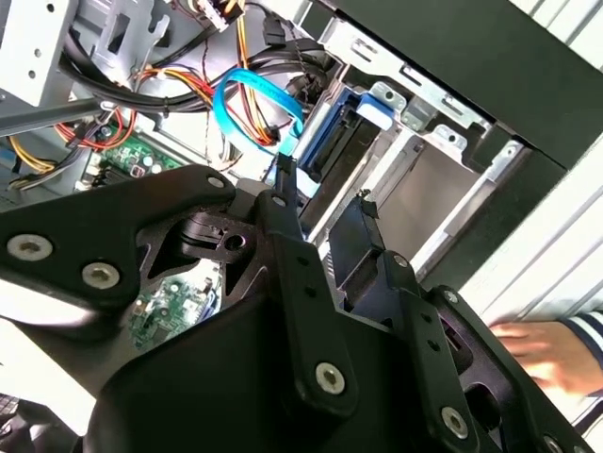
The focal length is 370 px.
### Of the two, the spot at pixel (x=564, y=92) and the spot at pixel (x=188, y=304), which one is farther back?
the spot at pixel (x=188, y=304)

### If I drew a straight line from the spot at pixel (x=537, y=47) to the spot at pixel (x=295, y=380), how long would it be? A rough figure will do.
16 centimeters

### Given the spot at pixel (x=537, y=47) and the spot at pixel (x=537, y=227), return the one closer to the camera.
the spot at pixel (x=537, y=47)

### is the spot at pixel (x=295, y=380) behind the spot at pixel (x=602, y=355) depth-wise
no

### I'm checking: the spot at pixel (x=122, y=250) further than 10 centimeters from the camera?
no

